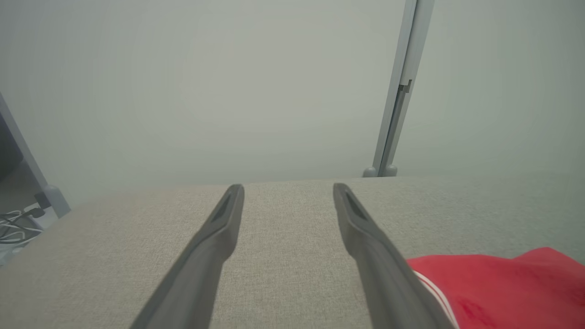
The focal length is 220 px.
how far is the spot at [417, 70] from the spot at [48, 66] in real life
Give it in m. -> 0.904
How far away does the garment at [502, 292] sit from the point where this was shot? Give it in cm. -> 19.1
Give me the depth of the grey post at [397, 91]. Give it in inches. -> 24.5
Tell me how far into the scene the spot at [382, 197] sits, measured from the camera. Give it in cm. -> 34.6
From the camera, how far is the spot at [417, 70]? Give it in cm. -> 59.5
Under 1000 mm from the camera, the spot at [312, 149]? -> Yes
